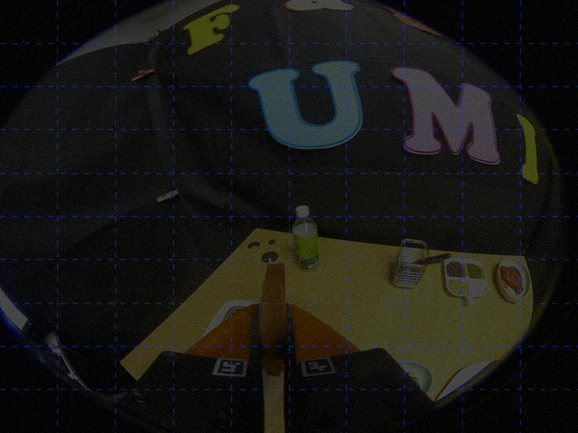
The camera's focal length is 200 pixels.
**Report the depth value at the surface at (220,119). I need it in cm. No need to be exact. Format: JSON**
{"result_cm": 60}

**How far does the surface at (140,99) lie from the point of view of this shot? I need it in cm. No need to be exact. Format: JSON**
{"result_cm": 51}

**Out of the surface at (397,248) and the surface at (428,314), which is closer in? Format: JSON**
{"result": "surface at (428,314)"}

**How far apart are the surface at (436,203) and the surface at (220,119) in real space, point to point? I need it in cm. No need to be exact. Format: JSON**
{"result_cm": 77}

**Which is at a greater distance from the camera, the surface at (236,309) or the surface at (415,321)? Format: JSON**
{"result": "surface at (415,321)"}

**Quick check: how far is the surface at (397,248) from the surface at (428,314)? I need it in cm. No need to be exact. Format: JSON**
{"result_cm": 28}

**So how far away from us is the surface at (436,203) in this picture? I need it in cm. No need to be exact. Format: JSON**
{"result_cm": 50}

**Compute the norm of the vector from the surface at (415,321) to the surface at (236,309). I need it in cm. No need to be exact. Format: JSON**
{"result_cm": 39}

